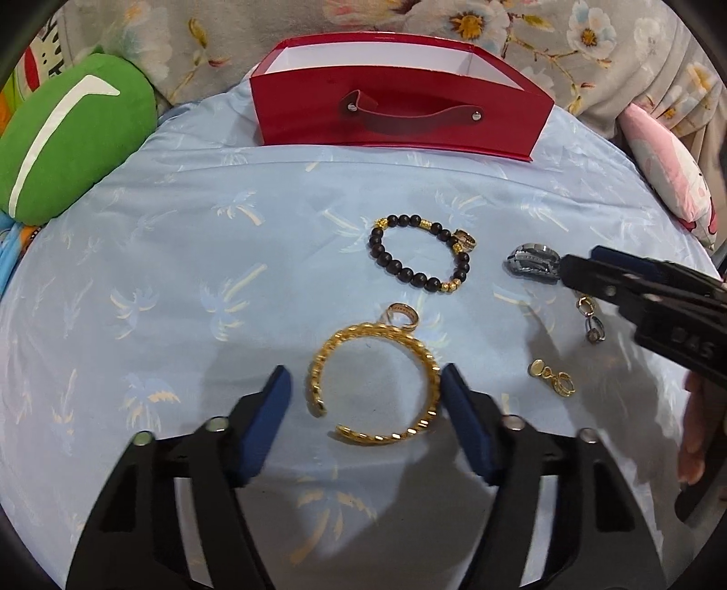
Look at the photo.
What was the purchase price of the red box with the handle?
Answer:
The photo cannot tell.
Please tell me the depth of the palm-print blue bedsheet at pixel [182, 272] as seen from the camera. Tell me briefly.
Answer:
About 16.1 centimetres.
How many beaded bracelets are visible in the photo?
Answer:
One
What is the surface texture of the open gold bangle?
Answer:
The open gold bangle has a twisted, rope-like texture.
